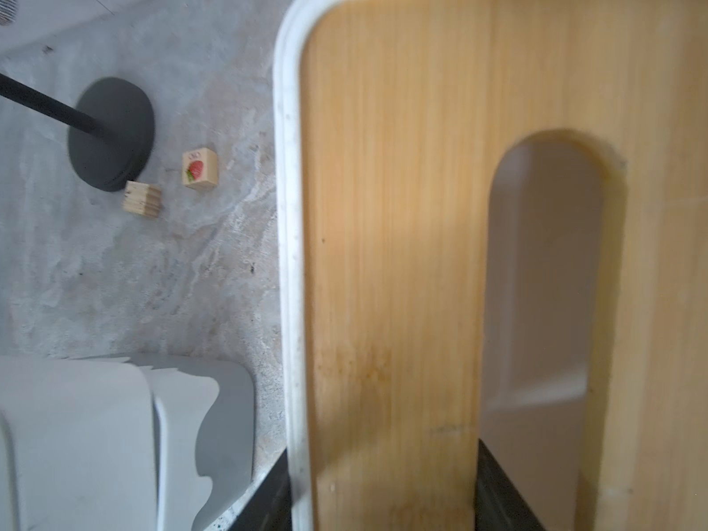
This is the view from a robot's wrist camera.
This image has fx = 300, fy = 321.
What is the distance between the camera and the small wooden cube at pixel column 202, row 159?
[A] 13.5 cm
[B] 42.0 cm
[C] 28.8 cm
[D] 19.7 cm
[C]
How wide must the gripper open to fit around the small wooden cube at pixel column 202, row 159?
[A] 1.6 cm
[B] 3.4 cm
[B]
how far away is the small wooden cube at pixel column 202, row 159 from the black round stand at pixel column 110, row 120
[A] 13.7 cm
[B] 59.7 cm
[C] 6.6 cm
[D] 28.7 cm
[A]
